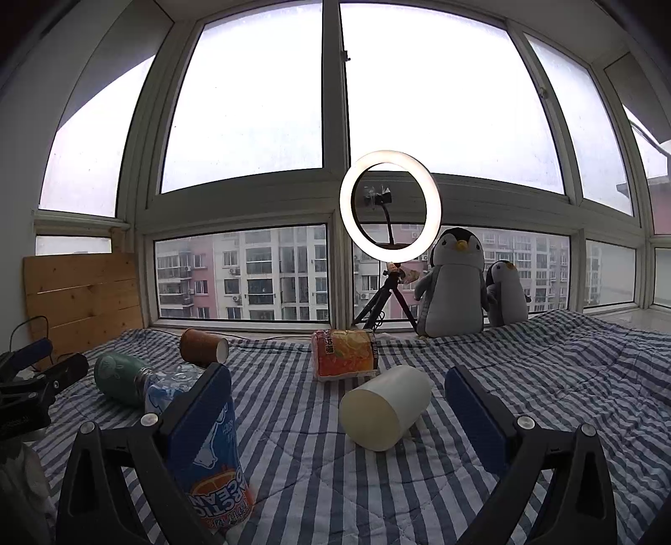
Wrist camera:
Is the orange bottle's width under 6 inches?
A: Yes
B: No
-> A: Yes
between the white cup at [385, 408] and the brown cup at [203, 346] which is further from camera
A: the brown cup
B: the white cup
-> A: the brown cup
